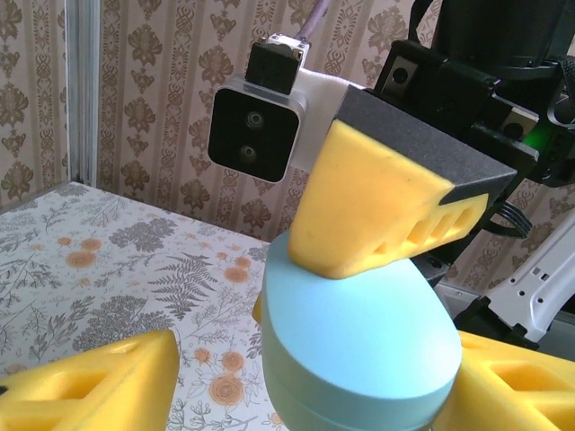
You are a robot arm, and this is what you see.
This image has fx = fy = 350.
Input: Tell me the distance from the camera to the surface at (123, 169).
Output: Around 774mm.
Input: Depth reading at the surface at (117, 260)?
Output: The surface at (117, 260) sits about 549mm away.
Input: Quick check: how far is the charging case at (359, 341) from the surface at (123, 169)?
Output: I'd say 817mm.
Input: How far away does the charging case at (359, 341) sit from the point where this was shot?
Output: Looks like 65mm.
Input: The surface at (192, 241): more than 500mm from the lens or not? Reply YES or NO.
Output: YES
